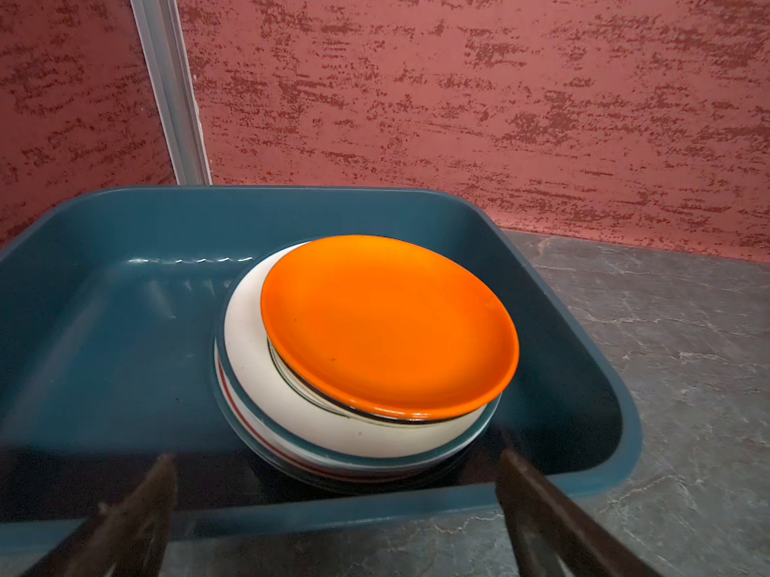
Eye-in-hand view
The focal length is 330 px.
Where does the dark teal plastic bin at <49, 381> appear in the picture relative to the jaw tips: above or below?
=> above
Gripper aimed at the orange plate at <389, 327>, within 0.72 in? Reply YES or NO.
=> NO
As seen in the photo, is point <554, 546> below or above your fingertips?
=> below
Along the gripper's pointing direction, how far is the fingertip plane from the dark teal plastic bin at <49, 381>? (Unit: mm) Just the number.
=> 108
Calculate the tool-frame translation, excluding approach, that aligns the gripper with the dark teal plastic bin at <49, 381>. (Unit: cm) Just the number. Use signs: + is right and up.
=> (-18.9, -6.2)
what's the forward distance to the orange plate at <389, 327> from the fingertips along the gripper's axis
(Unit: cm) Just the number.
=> 10.0
